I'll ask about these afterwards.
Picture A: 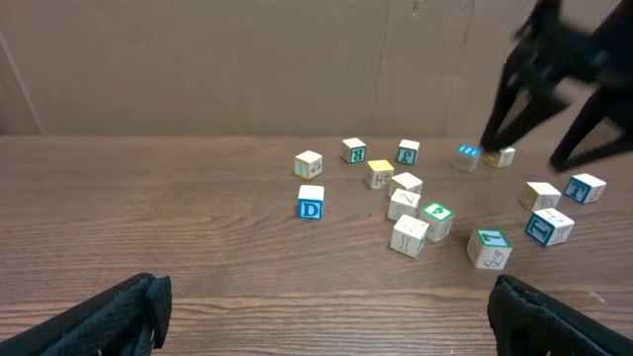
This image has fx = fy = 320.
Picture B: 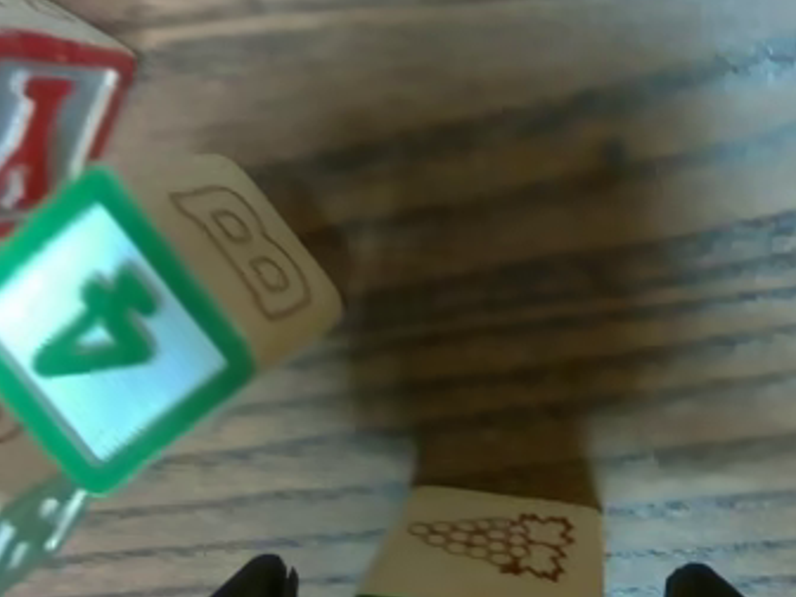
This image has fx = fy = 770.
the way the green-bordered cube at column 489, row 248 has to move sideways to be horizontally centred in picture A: left.
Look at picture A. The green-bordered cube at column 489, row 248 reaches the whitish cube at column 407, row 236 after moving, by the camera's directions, 7.8 cm left, 1.0 cm up and 1.5 cm forward.
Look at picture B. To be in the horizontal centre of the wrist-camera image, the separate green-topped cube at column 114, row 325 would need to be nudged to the right.
